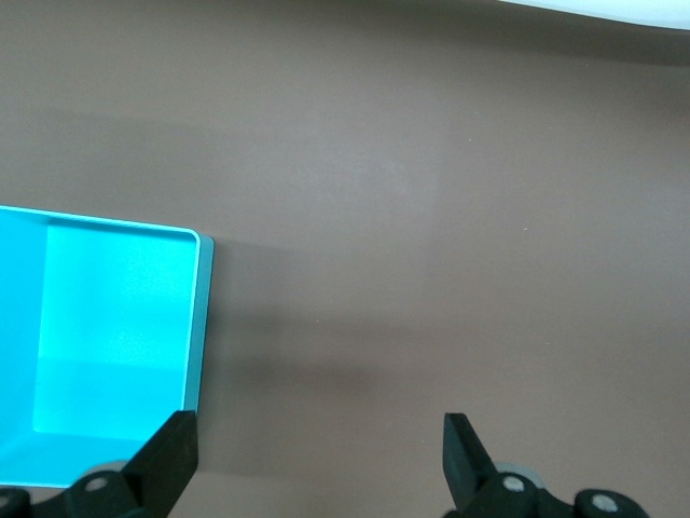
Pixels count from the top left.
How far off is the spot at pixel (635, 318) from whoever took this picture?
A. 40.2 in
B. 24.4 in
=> B.
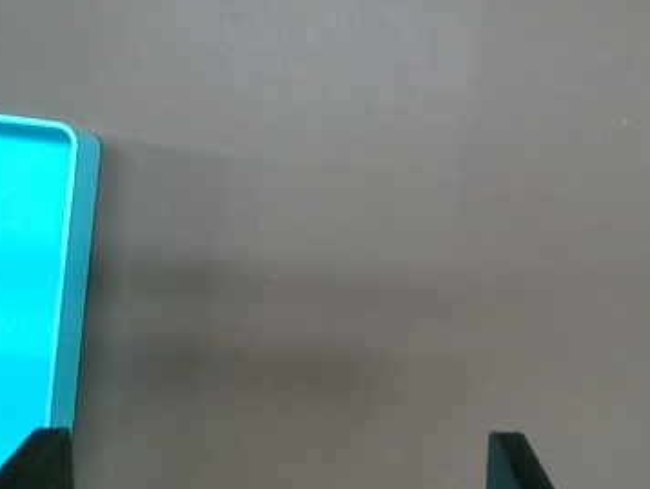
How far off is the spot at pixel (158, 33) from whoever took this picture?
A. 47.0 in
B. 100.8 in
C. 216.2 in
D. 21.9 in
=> D.
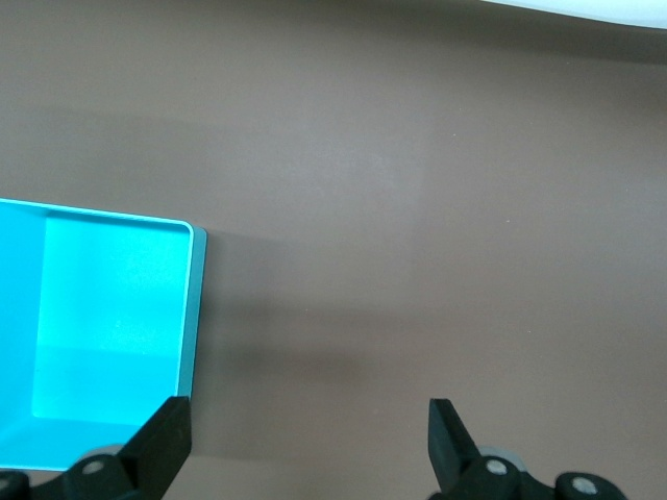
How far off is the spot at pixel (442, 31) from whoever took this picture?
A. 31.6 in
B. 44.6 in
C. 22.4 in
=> C.
